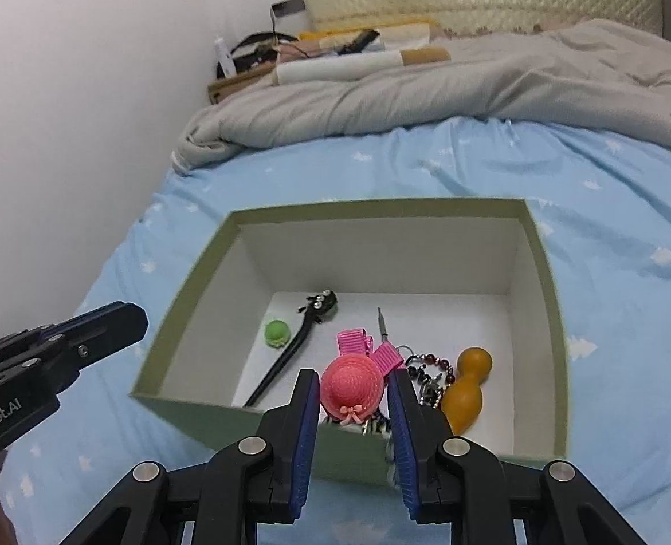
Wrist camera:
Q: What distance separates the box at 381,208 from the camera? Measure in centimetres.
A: 25.6 centimetres
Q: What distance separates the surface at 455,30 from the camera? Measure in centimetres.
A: 121.8 centimetres
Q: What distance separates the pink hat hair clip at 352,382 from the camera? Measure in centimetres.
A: 11.6 centimetres
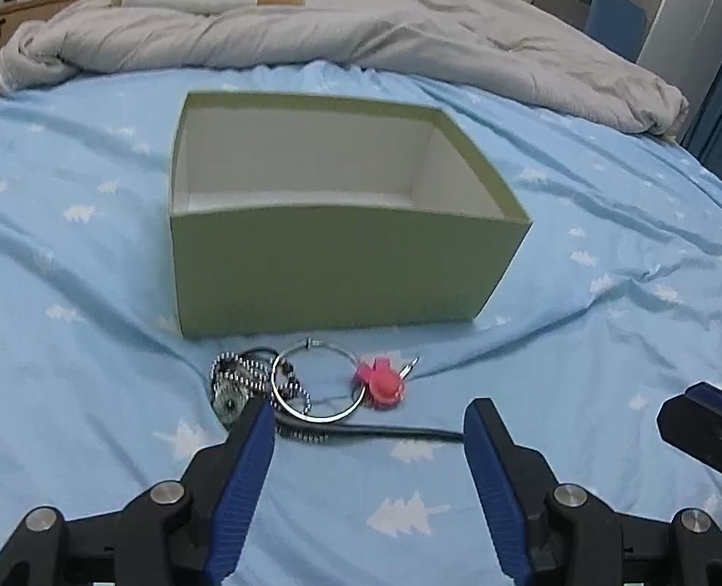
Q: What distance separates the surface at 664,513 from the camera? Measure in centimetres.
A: 25.6 centimetres
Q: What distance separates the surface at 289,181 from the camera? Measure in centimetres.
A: 42.3 centimetres
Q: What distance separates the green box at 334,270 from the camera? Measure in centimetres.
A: 28.6 centimetres
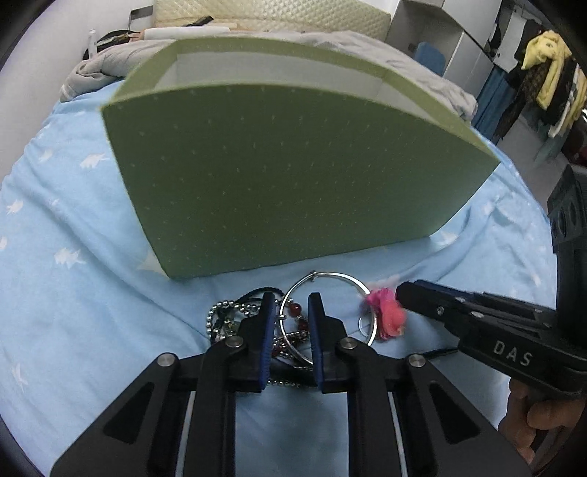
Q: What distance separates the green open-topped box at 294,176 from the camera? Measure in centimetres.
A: 8.7 centimetres
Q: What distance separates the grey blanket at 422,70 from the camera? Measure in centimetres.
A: 70.5 centimetres
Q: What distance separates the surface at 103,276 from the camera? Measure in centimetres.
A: 11.0 centimetres
